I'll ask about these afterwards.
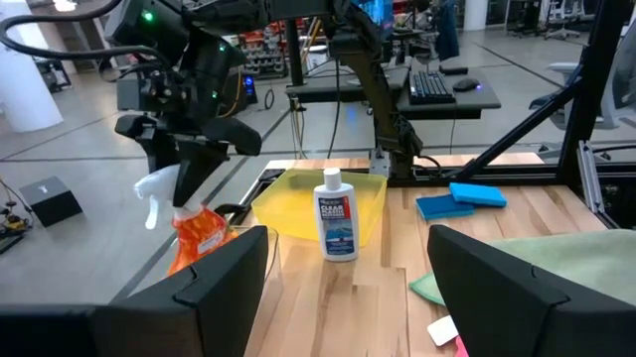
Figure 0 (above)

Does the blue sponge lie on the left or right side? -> Right
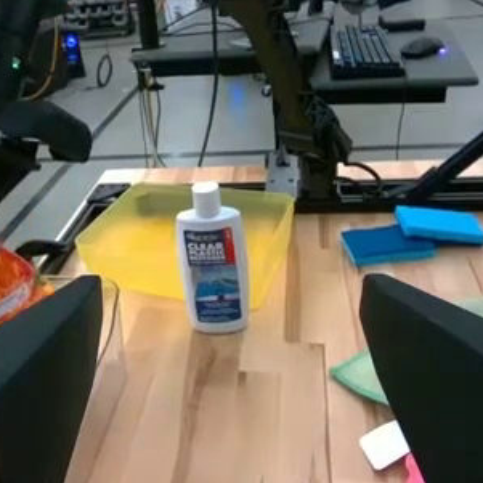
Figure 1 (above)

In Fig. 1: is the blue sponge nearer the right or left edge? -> Right
